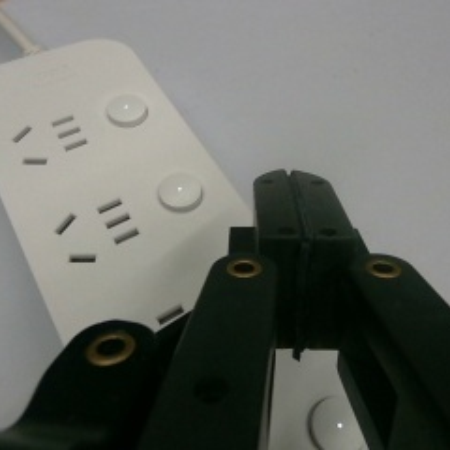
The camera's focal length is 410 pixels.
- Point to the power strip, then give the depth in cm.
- (40,188), 13.3 centimetres
